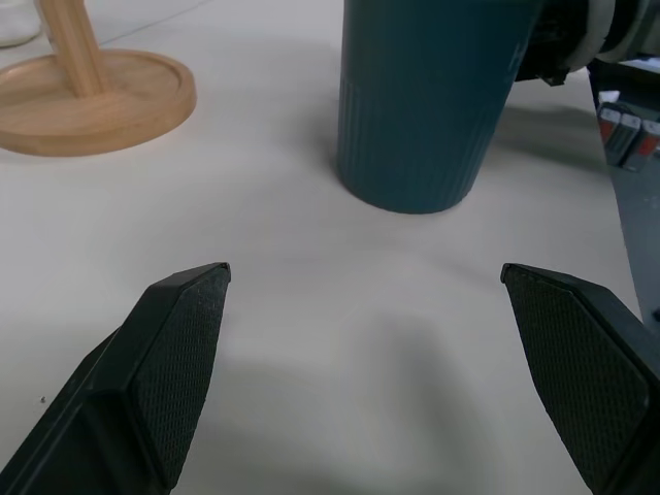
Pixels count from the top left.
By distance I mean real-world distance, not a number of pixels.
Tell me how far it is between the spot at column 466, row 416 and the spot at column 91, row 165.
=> 0.222 meters
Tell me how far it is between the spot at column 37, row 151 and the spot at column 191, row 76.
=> 0.109 meters
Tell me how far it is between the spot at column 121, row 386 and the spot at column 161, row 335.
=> 0.011 meters
